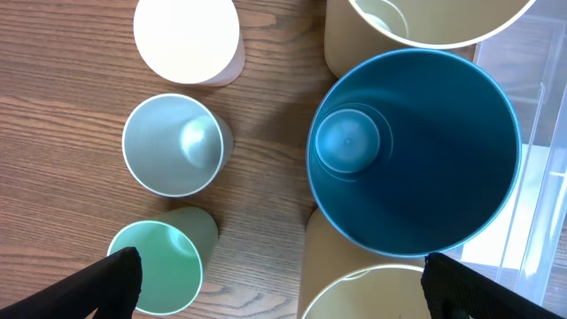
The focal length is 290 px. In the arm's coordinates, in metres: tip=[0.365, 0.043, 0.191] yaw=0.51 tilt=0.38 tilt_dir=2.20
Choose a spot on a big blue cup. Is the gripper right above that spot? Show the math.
Big blue cup: pixel (414, 145)
Spot straight below the gripper: (292, 178)
Offset right in the image ≈ 0.092 m
Offset up in the image ≈ 0.037 m
Image right, in the arm's axes = (cos(yaw), sin(yaw)) = (cos(0.51), sin(0.51)) = (0.873, 0.488)
Image up, in the arm's axes = (-sin(yaw), cos(yaw)) = (-0.488, 0.873)
Move = offset right · image right + offset up · image up = 0.092 · (0.873, 0.488) + 0.037 · (-0.488, 0.873) = (0.062, 0.077) m
Goal = tip + move = (0.365, 0.043) + (0.062, 0.077) = (0.427, 0.120) m
Distance to move = √(0.062² + 0.077²) = 0.099 m
Lined up (within 0.02 m)? 0.099 ≥ 0.02, so no
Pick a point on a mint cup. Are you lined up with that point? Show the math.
Mint cup: pixel (174, 239)
Spot straight below the gripper: (292, 178)
Offset right in the image ≈ -0.125 m
Offset up in the image ≈ -0.068 m
Image right, in the arm's axes = (cos(yaw), sin(yaw)) = (cos(0.51), sin(0.51)) = (0.873, 0.488)
Image up, in the arm's axes = (-sin(yaw), cos(yaw)) = (-0.488, 0.873)
Move = offset right · image right + offset up · image up = -0.125 · (0.873, 0.488) + (-0.068) · (-0.488, 0.873) = (-0.076, -0.120) m
Goal = tip + move = (0.365, 0.043) + (-0.076, -0.120) = (0.289, -0.077) m
Distance to move = √((-0.076)² + (-0.120)²) = 0.142 m
Lined up (within 0.02 m)? 0.142 ≥ 0.02, so no
